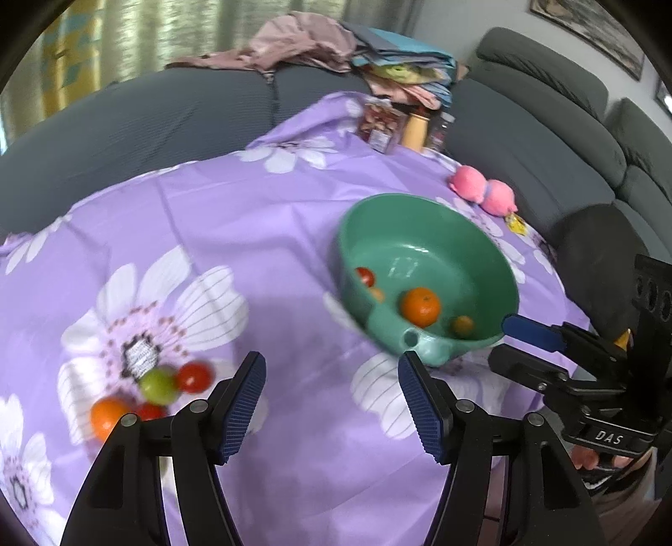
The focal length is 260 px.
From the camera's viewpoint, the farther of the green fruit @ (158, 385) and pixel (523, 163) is pixel (523, 163).
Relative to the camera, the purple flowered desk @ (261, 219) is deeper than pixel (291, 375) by 11 cm.
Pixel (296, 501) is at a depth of 14 cm.
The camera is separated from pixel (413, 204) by 30 cm.
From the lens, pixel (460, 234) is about 30 cm away.
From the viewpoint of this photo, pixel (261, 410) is 20 cm away.
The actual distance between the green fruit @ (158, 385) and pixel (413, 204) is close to 33 cm.
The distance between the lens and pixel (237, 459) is 16 cm.
